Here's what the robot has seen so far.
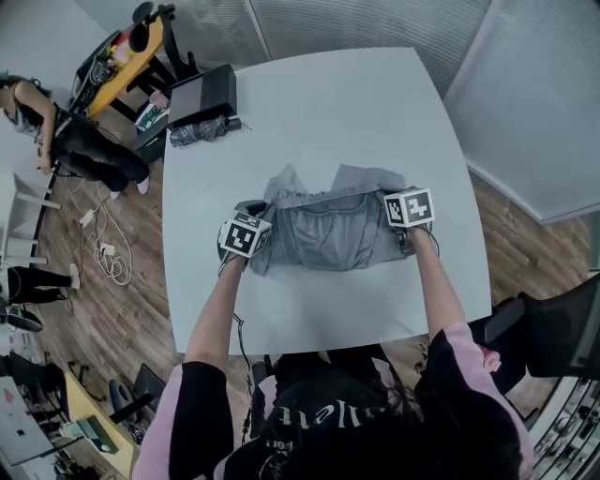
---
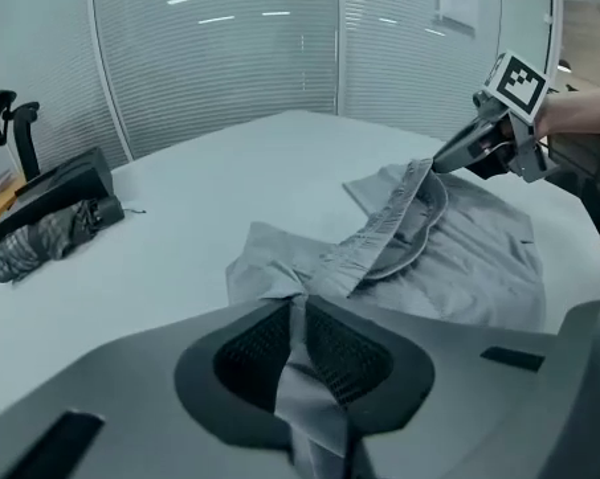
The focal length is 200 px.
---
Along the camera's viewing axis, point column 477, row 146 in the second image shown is 18.7 centimeters out.
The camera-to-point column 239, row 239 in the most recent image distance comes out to 22.2 centimeters.
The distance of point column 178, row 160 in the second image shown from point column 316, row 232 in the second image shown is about 38.0 centimeters.
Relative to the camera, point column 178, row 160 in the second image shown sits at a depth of 39.1 centimeters.
